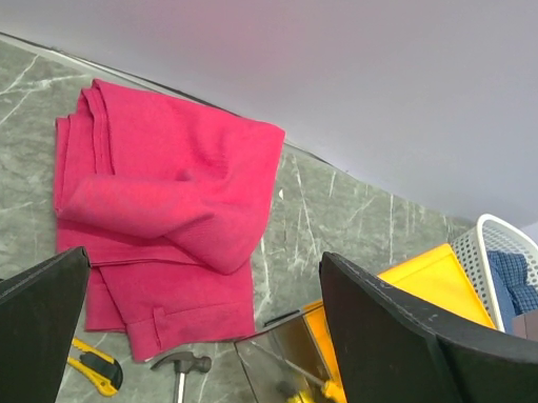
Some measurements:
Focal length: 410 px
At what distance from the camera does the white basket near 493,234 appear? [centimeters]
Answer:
The depth is 80.7 centimeters.
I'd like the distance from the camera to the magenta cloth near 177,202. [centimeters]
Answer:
That's 43.7 centimeters.
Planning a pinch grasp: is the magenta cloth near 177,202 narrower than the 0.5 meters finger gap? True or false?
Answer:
True
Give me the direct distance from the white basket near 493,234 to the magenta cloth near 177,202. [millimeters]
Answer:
About 695 millimeters apart.
